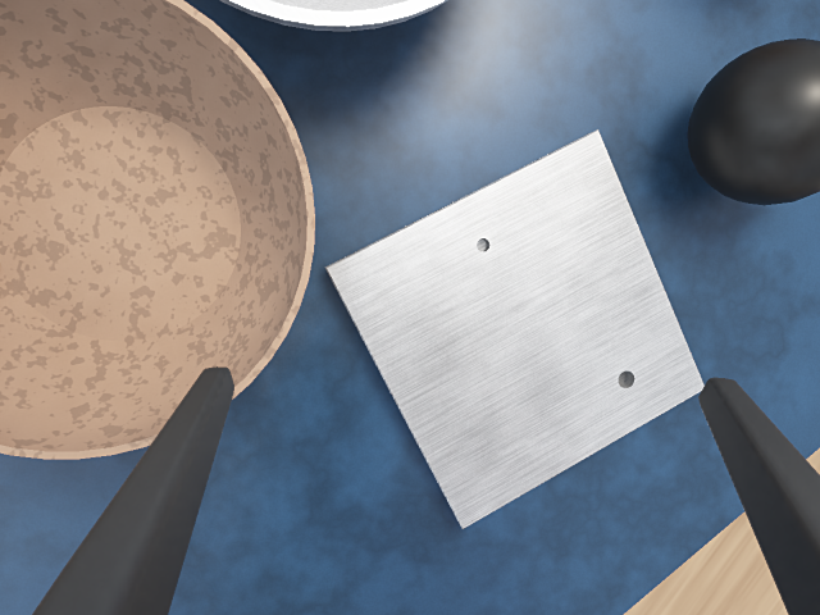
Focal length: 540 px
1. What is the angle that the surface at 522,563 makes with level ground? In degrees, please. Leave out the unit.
0
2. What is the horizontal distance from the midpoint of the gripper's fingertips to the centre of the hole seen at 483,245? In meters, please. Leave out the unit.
0.043
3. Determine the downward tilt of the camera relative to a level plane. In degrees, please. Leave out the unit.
79
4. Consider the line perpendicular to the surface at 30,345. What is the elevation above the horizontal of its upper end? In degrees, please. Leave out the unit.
39
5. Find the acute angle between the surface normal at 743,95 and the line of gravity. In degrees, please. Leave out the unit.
63
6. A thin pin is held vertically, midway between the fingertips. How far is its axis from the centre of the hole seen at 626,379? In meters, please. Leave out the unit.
0.094
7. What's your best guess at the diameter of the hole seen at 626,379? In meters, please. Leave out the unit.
0.007
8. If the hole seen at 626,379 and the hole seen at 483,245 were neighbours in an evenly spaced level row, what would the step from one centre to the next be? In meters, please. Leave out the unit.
0.081
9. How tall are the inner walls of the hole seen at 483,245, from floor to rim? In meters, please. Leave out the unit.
0.004
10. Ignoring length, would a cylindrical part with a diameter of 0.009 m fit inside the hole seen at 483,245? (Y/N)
N.
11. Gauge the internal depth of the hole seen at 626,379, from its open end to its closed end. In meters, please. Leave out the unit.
0.006
